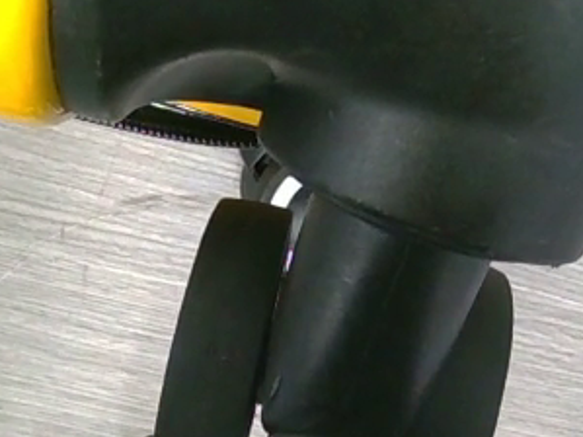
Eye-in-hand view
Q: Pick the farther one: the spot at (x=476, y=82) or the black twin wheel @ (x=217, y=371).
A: black twin wheel @ (x=217, y=371)
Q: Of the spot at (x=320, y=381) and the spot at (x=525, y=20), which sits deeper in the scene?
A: spot at (x=320, y=381)
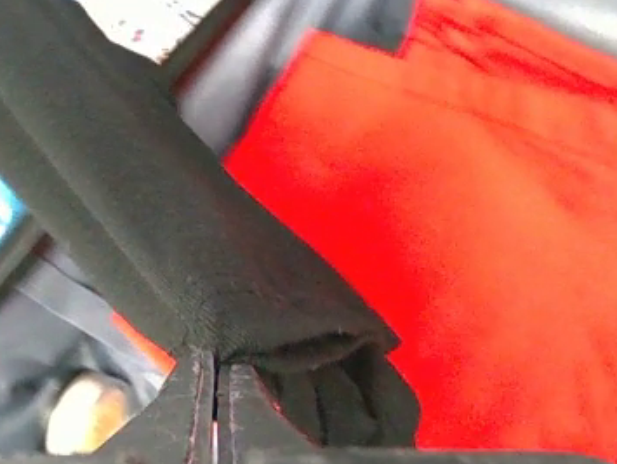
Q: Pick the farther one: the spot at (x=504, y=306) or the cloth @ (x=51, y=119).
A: spot at (x=504, y=306)
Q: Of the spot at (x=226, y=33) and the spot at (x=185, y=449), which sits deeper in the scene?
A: spot at (x=226, y=33)
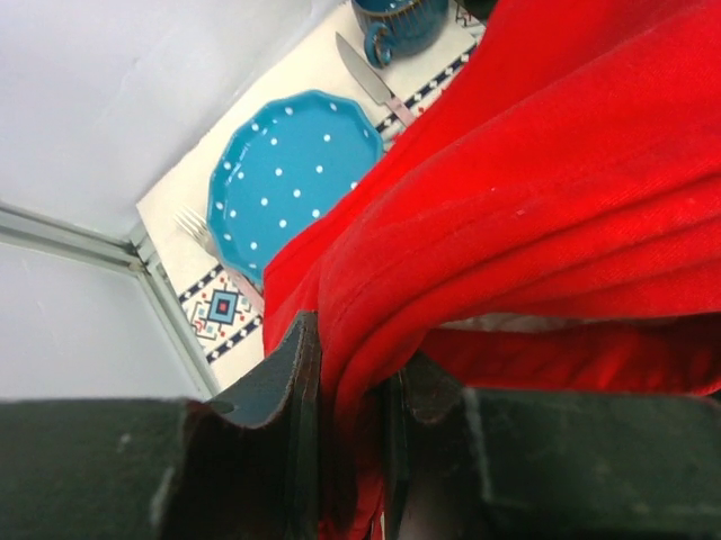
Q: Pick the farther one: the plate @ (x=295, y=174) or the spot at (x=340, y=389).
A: plate @ (x=295, y=174)
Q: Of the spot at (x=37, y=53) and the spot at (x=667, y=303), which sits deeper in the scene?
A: spot at (x=37, y=53)
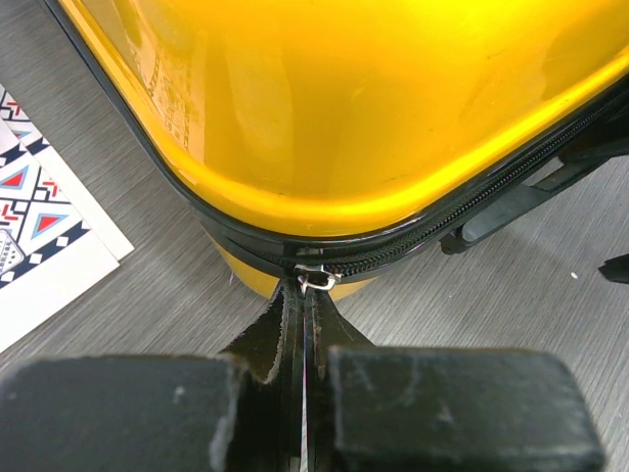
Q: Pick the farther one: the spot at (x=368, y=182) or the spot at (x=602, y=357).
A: spot at (x=602, y=357)
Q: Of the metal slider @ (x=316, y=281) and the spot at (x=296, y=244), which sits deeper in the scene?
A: metal slider @ (x=316, y=281)
